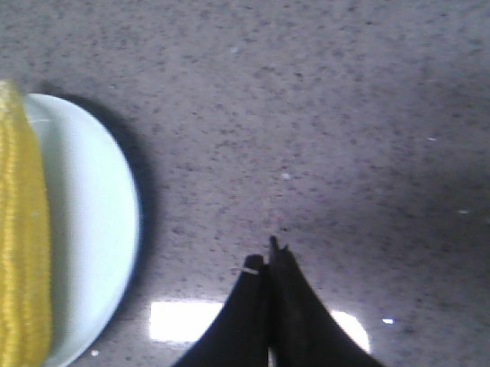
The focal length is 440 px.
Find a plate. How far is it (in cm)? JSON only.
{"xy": [93, 195], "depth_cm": 28.6}
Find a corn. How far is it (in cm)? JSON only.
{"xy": [15, 320], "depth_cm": 24.9}
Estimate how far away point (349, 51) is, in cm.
26.5
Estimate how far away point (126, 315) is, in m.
0.275
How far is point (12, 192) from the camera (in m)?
0.260
